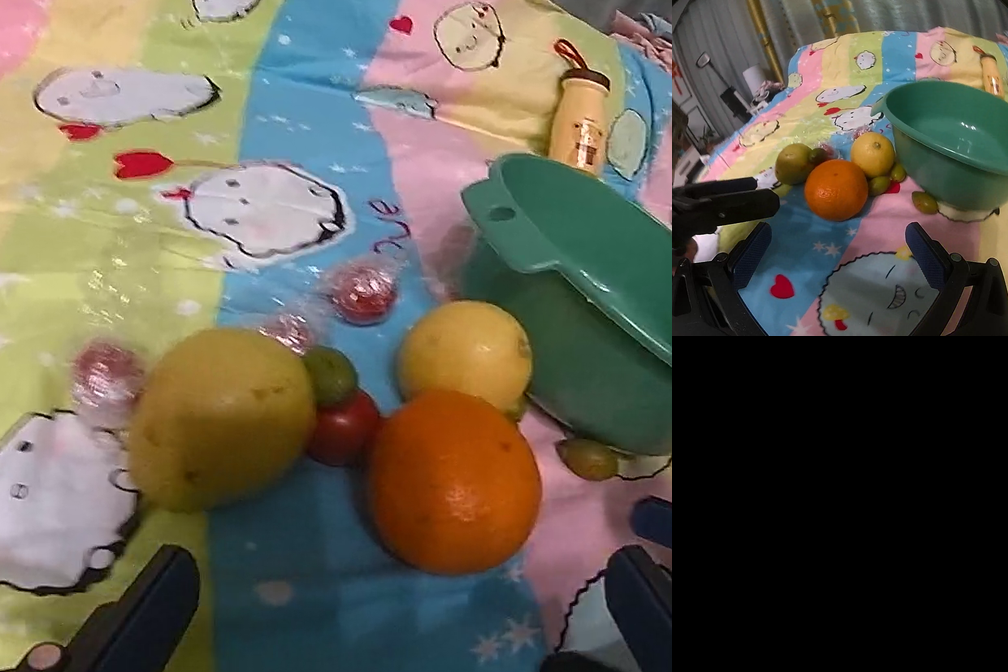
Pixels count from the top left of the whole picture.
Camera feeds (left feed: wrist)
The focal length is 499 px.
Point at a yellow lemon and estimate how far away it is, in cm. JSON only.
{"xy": [465, 358], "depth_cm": 18.9}
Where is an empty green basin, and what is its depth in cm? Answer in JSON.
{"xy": [571, 277], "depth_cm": 18.4}
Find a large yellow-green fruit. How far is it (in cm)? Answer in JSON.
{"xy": [221, 419], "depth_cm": 13.0}
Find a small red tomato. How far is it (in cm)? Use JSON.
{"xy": [343, 427], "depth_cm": 17.7}
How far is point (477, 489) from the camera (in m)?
0.151
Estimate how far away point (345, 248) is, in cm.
27.5
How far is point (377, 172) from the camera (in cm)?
34.8
